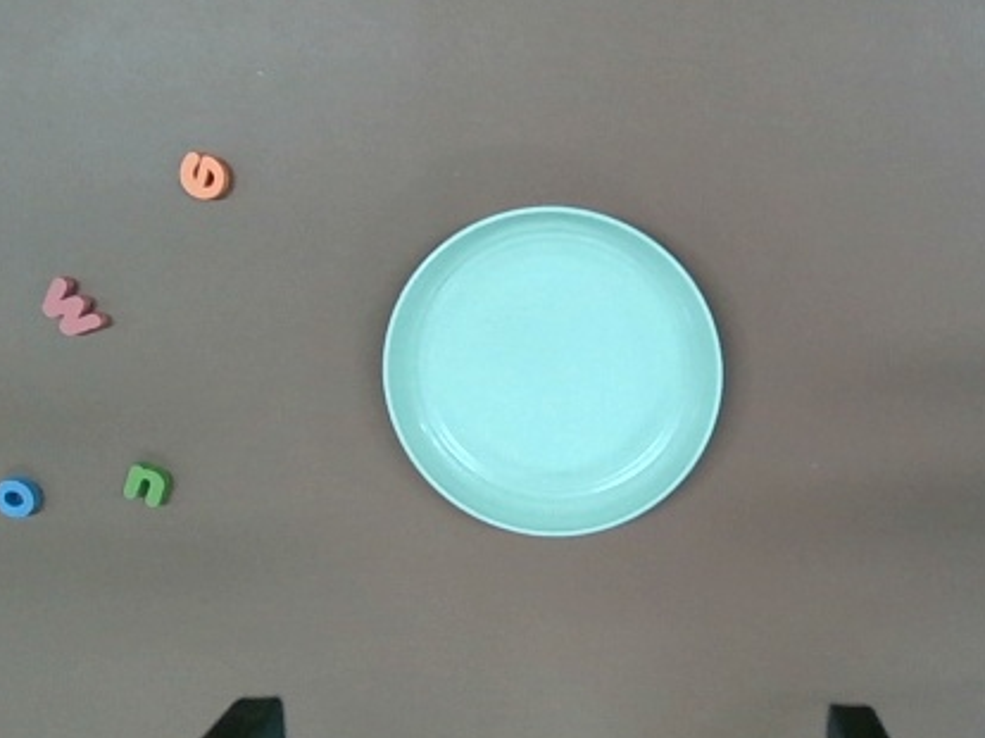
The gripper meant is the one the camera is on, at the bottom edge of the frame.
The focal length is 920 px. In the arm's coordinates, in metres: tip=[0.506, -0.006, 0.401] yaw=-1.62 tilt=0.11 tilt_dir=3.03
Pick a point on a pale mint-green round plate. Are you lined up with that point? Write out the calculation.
Pale mint-green round plate: pixel (553, 367)
Going straight down, the gripper lands at: (603, 339)
Gap right in the picture ≈ -0.031 m
Gap up in the picture ≈ -0.017 m
Picture right, in the arm's axes = (cos(yaw), sin(yaw)) = (cos(-1.62), sin(-1.62)) = (-0.049, -0.999)
Picture up, in the arm's axes = (-sin(yaw), cos(yaw)) = (0.999, -0.049)
Move = gap right × picture right + gap up × picture up = -0.031 × (-0.049, -0.999) + (-0.017) × (0.999, -0.049) = (-0.015, 0.032) m
New position = tip + move = (0.506, -0.006) + (-0.015, 0.032) = (0.491, 0.026) m
Distance to move = √((-0.015)² + 0.032²) = 0.035 m
Lined up (within 0.02 m)? 0.035 ≥ 0.02, so no
